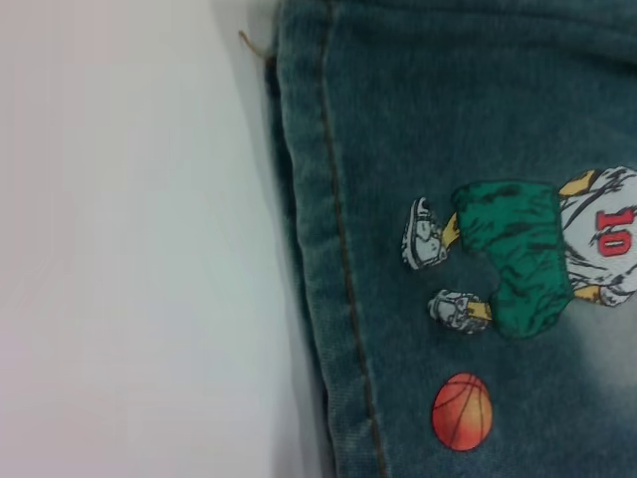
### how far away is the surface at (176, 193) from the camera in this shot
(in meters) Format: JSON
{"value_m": 0.178}

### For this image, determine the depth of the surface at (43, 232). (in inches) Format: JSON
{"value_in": 6.3}

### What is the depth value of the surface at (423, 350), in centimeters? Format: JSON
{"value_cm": 21.6}

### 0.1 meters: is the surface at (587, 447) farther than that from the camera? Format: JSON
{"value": true}

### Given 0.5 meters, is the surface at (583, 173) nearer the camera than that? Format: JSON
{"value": true}

